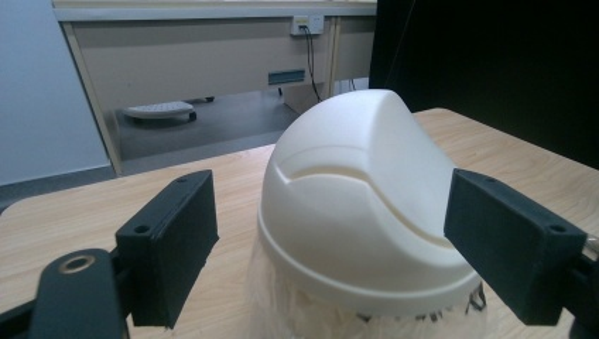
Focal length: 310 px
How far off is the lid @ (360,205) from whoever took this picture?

12.8 cm

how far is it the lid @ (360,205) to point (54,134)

148.7 cm

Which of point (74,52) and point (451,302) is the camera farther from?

Point (74,52)

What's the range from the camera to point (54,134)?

121.3 cm

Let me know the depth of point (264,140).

177.6 cm

